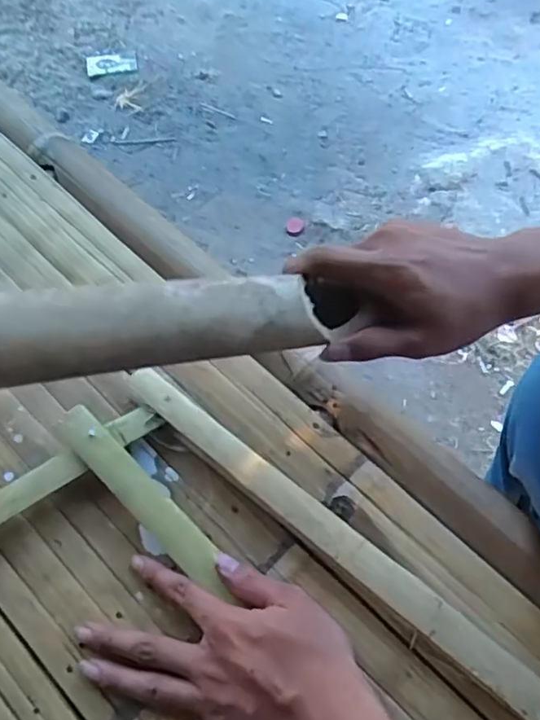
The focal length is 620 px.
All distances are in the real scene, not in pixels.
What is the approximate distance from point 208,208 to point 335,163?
1.054ft

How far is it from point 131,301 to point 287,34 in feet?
5.257

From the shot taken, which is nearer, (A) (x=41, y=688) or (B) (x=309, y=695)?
(B) (x=309, y=695)

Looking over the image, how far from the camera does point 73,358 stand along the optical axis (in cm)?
27.6

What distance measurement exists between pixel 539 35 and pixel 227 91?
0.855 m

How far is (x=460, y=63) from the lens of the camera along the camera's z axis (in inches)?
63.20

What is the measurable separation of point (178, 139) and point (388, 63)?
23.60 inches

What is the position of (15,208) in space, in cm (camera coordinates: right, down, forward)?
(-23.8, -14.2, 57.5)

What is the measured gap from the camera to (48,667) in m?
0.403

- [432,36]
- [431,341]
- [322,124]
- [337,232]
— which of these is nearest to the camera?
[431,341]

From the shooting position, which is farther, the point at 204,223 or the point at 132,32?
the point at 132,32

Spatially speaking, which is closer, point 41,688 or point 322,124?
point 41,688

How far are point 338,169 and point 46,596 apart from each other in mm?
1238

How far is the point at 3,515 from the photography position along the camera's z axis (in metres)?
0.434

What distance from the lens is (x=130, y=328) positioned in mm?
286

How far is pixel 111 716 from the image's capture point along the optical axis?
39.1 cm

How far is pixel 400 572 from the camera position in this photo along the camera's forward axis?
1.344 ft

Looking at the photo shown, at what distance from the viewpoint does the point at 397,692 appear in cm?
39.1

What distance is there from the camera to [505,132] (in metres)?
1.489

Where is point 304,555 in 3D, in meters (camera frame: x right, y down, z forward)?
(0.024, 0.138, 0.434)

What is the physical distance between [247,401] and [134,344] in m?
0.207

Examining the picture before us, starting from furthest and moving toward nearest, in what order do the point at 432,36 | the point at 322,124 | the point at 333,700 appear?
the point at 432,36
the point at 322,124
the point at 333,700

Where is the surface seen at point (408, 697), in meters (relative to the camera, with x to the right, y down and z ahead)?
(0.088, 0.214, 0.389)
